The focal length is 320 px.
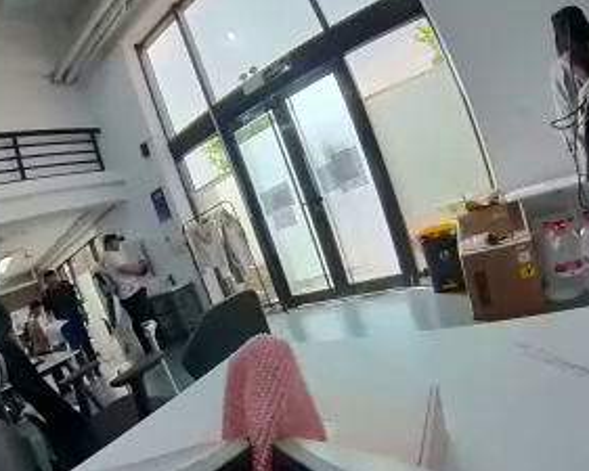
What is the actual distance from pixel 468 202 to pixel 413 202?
2.288 ft

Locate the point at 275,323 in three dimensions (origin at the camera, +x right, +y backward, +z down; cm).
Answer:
(-20.4, -342.7, 97.3)

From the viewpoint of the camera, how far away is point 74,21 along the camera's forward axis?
3.932 meters

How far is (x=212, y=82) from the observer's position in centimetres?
370.1

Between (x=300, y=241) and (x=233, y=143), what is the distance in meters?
1.399

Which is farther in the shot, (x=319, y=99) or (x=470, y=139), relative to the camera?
(x=319, y=99)

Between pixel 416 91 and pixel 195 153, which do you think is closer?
pixel 416 91

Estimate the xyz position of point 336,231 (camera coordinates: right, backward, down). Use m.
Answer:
(0.435, -3.321, -0.048)

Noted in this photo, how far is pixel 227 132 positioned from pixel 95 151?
91.18 inches

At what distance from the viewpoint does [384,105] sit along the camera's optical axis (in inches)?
112.47

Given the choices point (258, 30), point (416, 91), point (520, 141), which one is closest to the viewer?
point (520, 141)

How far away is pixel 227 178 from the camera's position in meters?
3.839

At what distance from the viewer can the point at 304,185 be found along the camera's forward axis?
337.4cm

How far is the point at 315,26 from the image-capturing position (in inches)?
117.18

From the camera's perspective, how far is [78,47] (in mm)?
3691

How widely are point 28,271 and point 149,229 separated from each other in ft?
12.483

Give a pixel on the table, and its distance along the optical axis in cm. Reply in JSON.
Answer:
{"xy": [548, 411], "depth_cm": 22.3}

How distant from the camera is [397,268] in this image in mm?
3080
